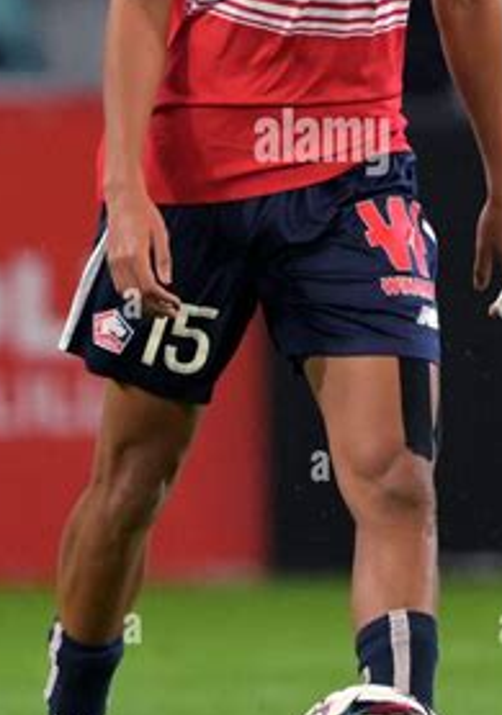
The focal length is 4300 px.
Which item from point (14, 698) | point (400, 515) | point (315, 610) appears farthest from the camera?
point (315, 610)

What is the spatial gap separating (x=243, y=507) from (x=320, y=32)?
22.3 feet

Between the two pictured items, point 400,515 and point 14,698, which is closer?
point 400,515

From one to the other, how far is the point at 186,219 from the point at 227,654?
15.2 feet

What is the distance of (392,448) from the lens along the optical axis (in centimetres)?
788

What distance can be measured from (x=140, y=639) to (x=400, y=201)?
5.03 m

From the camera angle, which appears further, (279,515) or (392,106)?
(279,515)

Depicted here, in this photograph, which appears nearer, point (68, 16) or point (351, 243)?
point (351, 243)

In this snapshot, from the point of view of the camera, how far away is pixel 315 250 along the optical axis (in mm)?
8036

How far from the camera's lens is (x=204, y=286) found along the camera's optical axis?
808 centimetres

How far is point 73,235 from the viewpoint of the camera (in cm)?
1466

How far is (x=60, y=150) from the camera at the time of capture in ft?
48.5

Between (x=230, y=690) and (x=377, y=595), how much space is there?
3.83 m

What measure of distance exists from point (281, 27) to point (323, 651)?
4.74 metres

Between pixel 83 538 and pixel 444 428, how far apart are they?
19.5 feet

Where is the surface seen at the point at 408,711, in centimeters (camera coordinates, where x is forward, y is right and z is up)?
(775, 28, -64)

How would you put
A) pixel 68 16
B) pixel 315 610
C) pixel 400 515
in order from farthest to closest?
1. pixel 68 16
2. pixel 315 610
3. pixel 400 515

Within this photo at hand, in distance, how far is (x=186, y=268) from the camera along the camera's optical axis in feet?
26.5

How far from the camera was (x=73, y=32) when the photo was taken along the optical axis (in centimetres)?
1678

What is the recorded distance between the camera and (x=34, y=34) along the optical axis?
1634cm

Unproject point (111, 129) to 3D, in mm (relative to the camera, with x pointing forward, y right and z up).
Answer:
(7874, -255, 417)

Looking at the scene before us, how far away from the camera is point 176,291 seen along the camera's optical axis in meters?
8.07

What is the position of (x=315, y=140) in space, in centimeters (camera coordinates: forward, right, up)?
(805, 12, 41)
